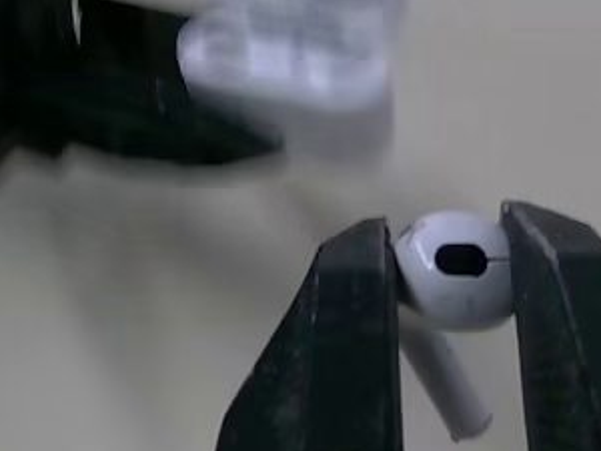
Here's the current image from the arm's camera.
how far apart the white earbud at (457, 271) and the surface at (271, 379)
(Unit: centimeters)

3.1 centimeters

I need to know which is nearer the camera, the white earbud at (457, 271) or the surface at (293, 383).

the surface at (293, 383)

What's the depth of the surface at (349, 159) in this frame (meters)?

0.184 meters

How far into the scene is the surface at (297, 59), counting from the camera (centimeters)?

17.6 centimeters

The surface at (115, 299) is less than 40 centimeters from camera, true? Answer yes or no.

yes

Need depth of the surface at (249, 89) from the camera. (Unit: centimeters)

17.8 centimeters

